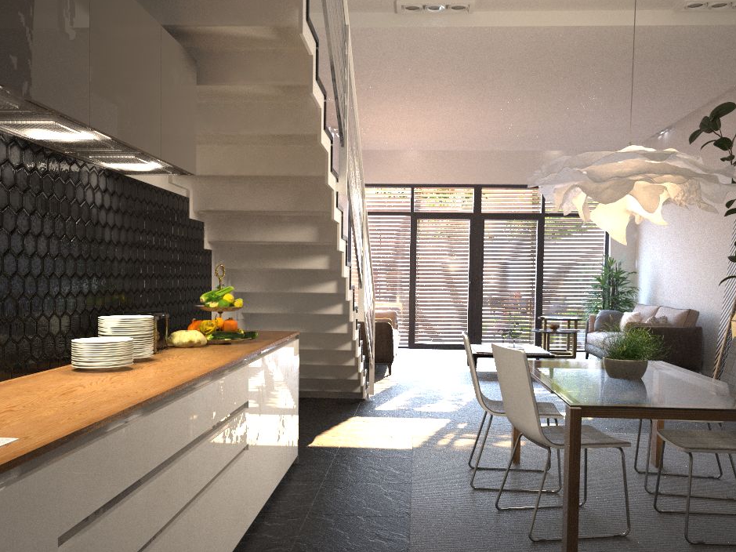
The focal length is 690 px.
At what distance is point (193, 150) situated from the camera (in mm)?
3213

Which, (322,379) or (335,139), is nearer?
(322,379)

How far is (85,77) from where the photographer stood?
218cm

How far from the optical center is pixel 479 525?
344 centimetres

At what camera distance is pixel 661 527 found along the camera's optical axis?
3448mm

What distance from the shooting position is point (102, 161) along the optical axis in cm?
287

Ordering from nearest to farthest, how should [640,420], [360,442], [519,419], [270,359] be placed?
1. [519,419]
2. [270,359]
3. [640,420]
4. [360,442]

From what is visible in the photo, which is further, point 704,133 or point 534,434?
point 704,133

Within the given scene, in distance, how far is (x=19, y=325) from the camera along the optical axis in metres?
2.41

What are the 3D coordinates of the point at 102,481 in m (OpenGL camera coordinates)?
(-0.67, -0.51, -1.73)

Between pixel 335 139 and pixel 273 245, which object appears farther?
pixel 335 139

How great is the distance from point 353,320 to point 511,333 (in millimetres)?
4482

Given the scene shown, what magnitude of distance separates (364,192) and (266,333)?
1.67m

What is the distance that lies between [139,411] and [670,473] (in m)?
3.64

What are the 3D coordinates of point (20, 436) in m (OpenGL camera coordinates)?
(-0.77, -0.36, -1.54)

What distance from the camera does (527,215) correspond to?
12169mm

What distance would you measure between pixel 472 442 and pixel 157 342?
2.80 metres

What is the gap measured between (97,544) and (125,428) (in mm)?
305

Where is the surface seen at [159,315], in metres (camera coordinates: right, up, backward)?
(-0.99, -0.19, -3.30)

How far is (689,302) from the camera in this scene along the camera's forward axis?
375 inches

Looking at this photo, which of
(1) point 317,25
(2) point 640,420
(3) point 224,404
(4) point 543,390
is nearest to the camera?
(3) point 224,404

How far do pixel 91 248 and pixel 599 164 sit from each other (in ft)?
7.91

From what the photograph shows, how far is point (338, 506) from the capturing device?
3.74 meters
